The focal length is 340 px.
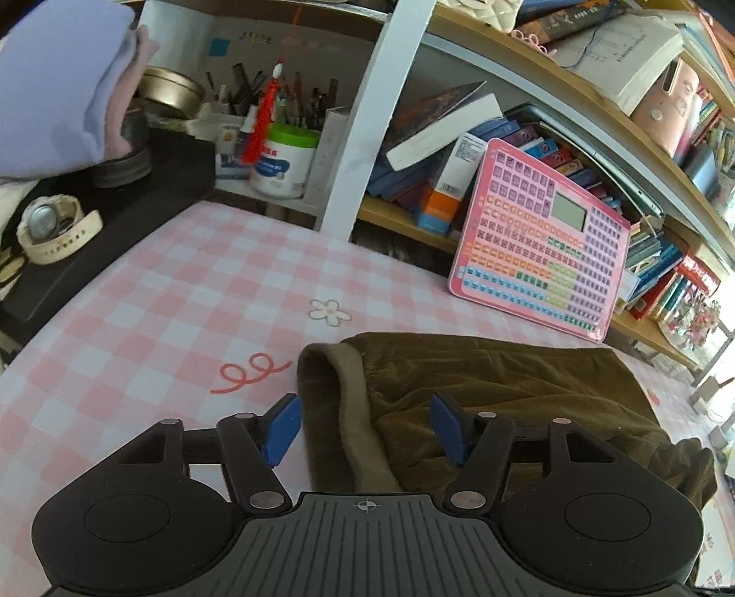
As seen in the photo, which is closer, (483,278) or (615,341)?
(483,278)

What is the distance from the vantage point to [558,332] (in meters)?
0.45

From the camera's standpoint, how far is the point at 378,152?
1.244 ft

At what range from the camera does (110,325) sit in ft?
0.68

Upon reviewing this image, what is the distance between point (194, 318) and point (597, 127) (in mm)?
626

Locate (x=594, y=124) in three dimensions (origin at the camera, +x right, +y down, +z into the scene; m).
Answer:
(0.372, -0.317, 0.408)

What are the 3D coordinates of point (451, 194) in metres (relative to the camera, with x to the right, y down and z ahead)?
(0.108, -0.160, 0.417)

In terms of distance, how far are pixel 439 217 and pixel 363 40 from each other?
0.41 metres

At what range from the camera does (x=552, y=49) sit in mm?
298

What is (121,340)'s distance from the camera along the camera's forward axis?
7.92 inches

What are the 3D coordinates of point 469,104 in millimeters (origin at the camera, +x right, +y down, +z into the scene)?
(120, -252, 338)

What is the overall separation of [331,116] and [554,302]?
0.40m

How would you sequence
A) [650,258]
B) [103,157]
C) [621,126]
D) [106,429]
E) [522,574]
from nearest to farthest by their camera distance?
[522,574], [106,429], [103,157], [621,126], [650,258]

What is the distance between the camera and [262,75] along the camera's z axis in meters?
0.49

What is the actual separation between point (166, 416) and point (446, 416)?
0.16 meters

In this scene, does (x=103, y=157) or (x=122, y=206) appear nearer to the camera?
(x=103, y=157)

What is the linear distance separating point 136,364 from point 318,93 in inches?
21.97

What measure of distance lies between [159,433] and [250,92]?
60.1cm

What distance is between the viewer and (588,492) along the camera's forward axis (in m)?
0.05

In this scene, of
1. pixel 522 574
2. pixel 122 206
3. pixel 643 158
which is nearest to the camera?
pixel 522 574

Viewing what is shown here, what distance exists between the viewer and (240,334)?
0.25 m

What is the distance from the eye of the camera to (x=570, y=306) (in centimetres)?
44.9

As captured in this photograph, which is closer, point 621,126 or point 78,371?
point 78,371
